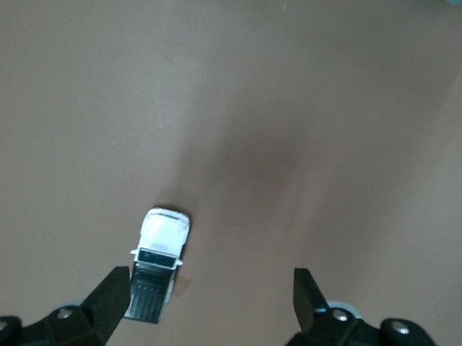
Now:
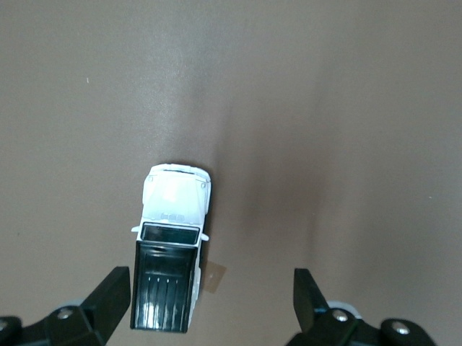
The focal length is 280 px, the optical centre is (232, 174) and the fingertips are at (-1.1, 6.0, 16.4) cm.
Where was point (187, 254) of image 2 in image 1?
[166, 273]
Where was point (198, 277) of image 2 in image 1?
[170, 287]
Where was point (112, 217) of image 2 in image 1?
[115, 237]
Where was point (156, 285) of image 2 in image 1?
[143, 292]
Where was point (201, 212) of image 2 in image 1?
[179, 245]
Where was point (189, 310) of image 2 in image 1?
[162, 308]
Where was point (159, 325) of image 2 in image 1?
[141, 317]
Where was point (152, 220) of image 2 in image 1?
[146, 247]
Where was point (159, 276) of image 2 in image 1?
[146, 286]
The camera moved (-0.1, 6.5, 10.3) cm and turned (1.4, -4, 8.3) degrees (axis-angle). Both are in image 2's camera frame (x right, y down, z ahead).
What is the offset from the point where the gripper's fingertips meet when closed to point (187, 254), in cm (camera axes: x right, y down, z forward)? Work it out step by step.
Same point in image 1: (166, 273)
Lens distortion: small
With the camera's turn undone = (166, 273) rotated by (-1.4, 4, -8.3) degrees = (201, 287)
Disparity in y = 287 - 254 = 33 px
Pixels from centre = 287 - 174 = 113 px
Depth = (focal length * move down - pixels from centre * move ahead) / disparity = (280 * 6.5 - 113 * 10.3) / 33 = (1820 - 1163.9) / 33 = 656.1 / 33 = 19.9 cm
Right of the camera = (x - centre x) * depth / focal length = (187 - 232) * 19.9 / 280 = -3.2 cm
Down from the camera = (y - centre y) * depth / focal length = (254 - 174) * 19.9 / 280 = 5.7 cm
From the fingertips = (right, down, depth) - fingertips = (-3.2, 5.7, 19.9) - (-1.1, 6.0, 16.4) = (-2.1, -0.3, 3.5) cm
Between the fingers? no
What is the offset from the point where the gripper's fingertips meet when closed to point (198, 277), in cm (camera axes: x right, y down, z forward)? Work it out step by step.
Same point in image 1: (170, 287)
Lens distortion: small
With the camera's turn undone = (170, 287) rotated by (-1.4, 4, -8.3) degrees = (207, 300)
Disparity in y = 300 - 277 = 23 px
Pixels from centre = 300 - 174 = 126 px
Depth = (focal length * move down - pixels from centre * move ahead) / disparity = (280 * 6.5 - 126 * 10.3) / 23 = (1820 - 1297.8) / 23 = 522.2 / 23 = 22.7 cm
Right of the camera = (x - centre x) * depth / focal length = (198 - 232) * 22.7 / 280 = -2.8 cm
Down from the camera = (y - centre y) * depth / focal length = (277 - 174) * 22.7 / 280 = 8.4 cm
From the fingertips = (right, down, depth) - fingertips = (-2.8, 8.4, 22.7) - (-1.1, 6.0, 16.4) = (-1.7, 2.4, 6.3) cm
Between the fingers? no
